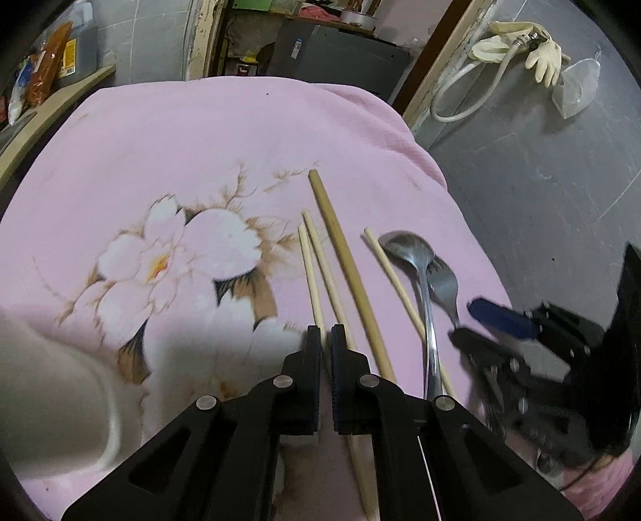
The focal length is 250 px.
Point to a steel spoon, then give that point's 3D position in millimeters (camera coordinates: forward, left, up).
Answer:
(405, 249), at (165, -58, 15)

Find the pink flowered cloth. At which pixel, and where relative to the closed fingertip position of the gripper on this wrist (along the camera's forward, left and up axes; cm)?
[200,140], offset (3.6, 10.1, 14.3)

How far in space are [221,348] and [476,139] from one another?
888 mm

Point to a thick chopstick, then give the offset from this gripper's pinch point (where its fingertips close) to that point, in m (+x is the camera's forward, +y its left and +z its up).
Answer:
(349, 265), offset (0.021, -0.017, 0.038)

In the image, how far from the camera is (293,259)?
0.14m

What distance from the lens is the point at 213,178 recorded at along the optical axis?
0.15 metres

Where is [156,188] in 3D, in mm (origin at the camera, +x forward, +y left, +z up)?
(132, 112, 55)

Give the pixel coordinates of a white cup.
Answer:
[48,401]

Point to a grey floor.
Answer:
(541, 180)

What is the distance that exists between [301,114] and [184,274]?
0.709 ft

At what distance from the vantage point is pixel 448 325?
0.15 metres

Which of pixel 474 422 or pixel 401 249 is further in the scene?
pixel 401 249

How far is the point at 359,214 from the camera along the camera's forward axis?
0.18m

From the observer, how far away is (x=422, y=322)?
0.474 feet

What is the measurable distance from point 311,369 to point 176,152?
0.602ft

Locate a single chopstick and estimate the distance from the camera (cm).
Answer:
(388,273), 15.9 cm

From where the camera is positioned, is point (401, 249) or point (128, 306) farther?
point (401, 249)

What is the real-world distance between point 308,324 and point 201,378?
2.41 inches

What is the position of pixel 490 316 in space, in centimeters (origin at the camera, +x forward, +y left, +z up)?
(14.8, -12.3, -3.3)

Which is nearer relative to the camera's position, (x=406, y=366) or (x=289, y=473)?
(x=289, y=473)

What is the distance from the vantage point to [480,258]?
20.6 cm

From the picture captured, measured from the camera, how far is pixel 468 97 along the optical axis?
57.6 centimetres

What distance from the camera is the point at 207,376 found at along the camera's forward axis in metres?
0.09
